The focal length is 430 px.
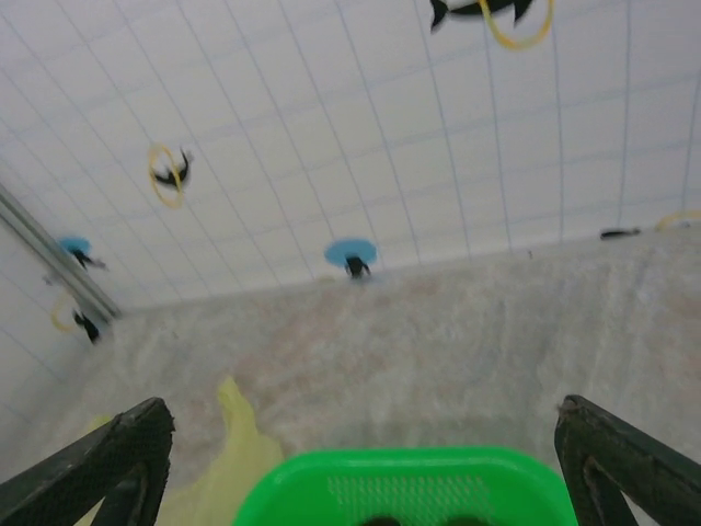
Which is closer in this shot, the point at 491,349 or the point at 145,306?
the point at 491,349

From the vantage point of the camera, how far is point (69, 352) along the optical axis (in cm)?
83.8

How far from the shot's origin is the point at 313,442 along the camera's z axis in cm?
49.2

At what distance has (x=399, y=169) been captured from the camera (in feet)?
1.96

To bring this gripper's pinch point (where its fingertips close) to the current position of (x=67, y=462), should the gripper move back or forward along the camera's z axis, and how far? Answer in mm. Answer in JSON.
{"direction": "back", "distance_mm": 30}

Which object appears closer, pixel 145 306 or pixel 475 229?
pixel 475 229

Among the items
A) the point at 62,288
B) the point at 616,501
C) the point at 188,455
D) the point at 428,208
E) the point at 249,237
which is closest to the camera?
the point at 616,501

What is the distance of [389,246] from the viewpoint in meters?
0.69

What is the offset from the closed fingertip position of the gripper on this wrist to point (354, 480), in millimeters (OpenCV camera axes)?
(-2, 147, 262)

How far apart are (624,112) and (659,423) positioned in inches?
13.50

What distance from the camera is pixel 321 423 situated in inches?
19.95

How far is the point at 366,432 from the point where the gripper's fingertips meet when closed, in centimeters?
41.1

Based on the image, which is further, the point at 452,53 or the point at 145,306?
the point at 145,306

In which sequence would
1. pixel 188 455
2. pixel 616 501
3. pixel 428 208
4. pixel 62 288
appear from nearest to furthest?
pixel 616 501
pixel 188 455
pixel 428 208
pixel 62 288

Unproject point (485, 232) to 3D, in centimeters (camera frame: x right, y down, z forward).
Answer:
(19.4, -4.6, 63.6)

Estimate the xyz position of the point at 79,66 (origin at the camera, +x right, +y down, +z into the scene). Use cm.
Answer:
(-37.6, -26.9, 57.8)

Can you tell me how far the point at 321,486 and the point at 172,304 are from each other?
61.1 cm

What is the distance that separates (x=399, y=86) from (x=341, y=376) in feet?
1.22

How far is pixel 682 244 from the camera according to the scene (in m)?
0.52

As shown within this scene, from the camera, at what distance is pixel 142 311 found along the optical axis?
34.79 inches

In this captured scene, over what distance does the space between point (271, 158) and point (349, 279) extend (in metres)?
0.24

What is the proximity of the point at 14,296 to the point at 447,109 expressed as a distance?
803mm

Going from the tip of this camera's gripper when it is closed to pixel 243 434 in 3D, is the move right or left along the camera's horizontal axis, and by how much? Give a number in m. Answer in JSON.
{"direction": "left", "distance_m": 0.140}

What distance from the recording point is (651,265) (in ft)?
1.69

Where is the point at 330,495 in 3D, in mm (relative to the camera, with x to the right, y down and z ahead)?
(-21, 201, 369)

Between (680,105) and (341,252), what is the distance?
483 mm

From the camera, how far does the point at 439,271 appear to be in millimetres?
651
